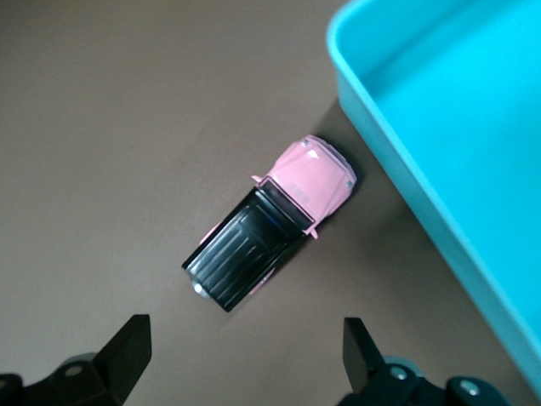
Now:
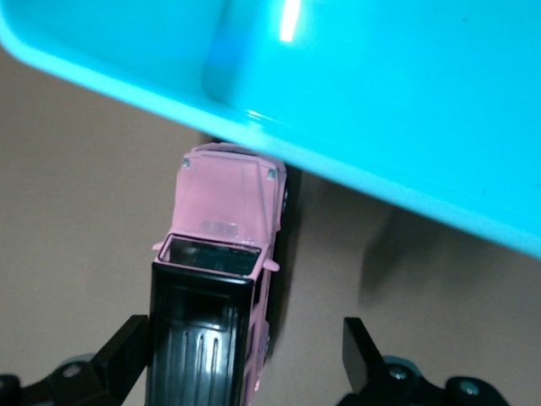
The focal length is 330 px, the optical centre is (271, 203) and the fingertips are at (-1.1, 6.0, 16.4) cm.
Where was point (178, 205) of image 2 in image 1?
[282, 162]
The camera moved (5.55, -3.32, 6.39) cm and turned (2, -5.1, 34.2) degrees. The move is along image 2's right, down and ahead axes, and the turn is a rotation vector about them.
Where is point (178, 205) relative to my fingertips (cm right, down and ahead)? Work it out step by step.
Same point in image 1: (282, 162)
Lens distortion: small
Without the rotation = (282, 162) rotated by (-2, 5.1, -34.2) degrees = (288, 165)
Parallax in x = 288 - 178 = 110 px
Pixels from centre = 288 - 271 = 17 px
Depth = (focal length * move right - pixels from centre * move ahead) / parallax = (330 * 5.55 - 17 * 6.39) / 110 = (1831.5 - 108.63) / 110 = 1722.87 / 110 = 15.7 cm
Right of the camera = (x - centre x) * depth / focal length = (178 - 271) * 15.7 / 330 = -4.4 cm
Down from the camera = (y - centre y) * depth / focal length = (205 - 203) * 15.7 / 330 = 0.1 cm
From the fingertips = (right, down, depth) - fingertips = (-4.4, 0.1, 15.7) - (-1.1, 6.0, 16.4) = (-3.3, -5.9, -0.7) cm
Between the fingers? no
